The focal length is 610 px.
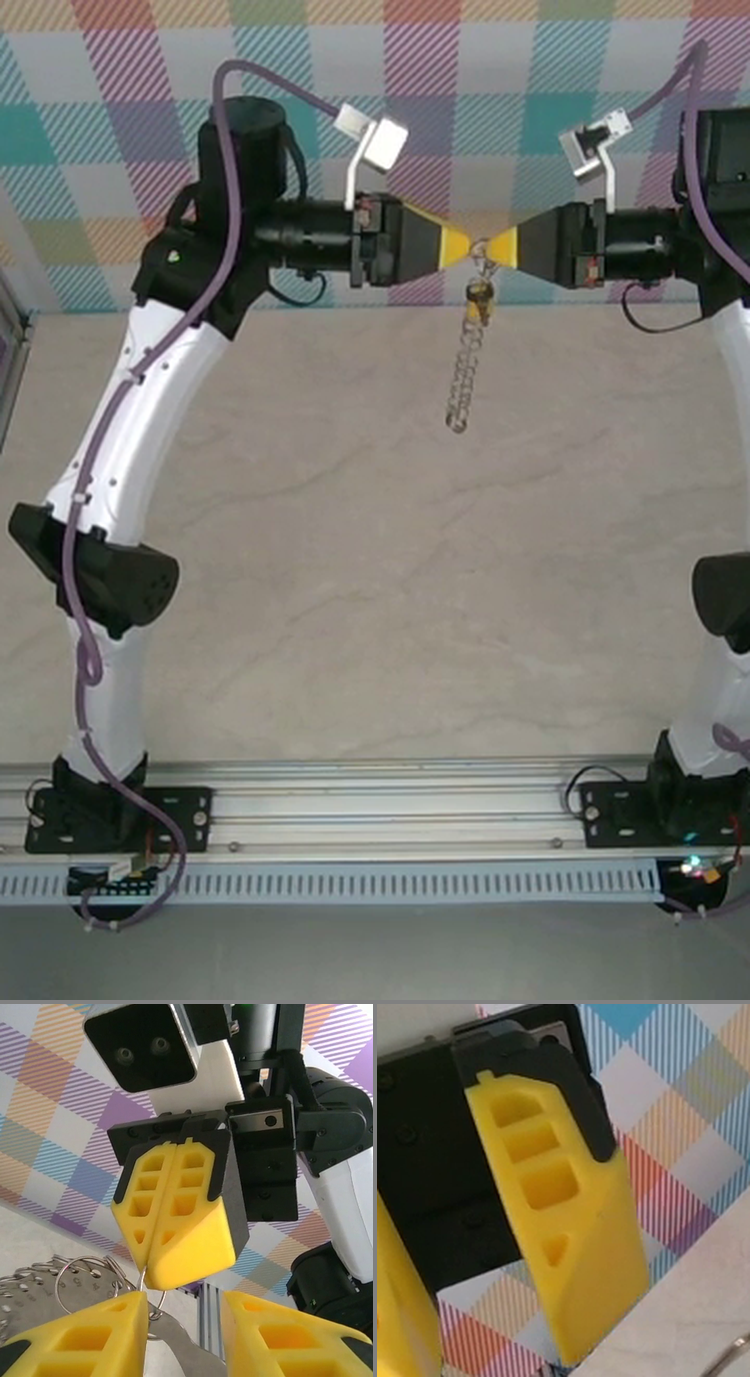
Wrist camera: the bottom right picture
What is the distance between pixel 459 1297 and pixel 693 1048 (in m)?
0.473

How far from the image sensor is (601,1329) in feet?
0.363

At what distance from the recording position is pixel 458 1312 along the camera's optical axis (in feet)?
2.920

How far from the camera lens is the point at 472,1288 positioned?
0.880m

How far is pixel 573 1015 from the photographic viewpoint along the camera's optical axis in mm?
174

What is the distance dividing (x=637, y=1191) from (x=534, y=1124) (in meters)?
0.756

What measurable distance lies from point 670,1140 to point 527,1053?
0.728 metres

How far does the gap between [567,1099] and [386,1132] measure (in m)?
0.052

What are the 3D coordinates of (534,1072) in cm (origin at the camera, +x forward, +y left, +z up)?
(14.0, 0.6, 2.6)

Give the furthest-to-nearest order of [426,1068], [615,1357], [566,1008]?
[615,1357] → [566,1008] → [426,1068]

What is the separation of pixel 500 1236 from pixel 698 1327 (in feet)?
2.026

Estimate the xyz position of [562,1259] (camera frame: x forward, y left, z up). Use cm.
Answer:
(10.6, 0.0, -1.2)

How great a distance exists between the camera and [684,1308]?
2.591 feet

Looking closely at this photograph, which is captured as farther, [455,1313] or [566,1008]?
[455,1313]

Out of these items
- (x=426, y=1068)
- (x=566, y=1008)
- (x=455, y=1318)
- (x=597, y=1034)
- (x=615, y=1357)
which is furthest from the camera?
(x=455, y=1318)

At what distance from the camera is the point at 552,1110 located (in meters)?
0.131

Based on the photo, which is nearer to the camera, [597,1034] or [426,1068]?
[426,1068]

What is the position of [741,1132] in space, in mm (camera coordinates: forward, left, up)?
(875, -257, 84)

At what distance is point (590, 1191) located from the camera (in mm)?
115

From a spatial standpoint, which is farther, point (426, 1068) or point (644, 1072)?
point (644, 1072)

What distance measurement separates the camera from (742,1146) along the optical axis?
88.6 cm

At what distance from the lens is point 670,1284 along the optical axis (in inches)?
33.04
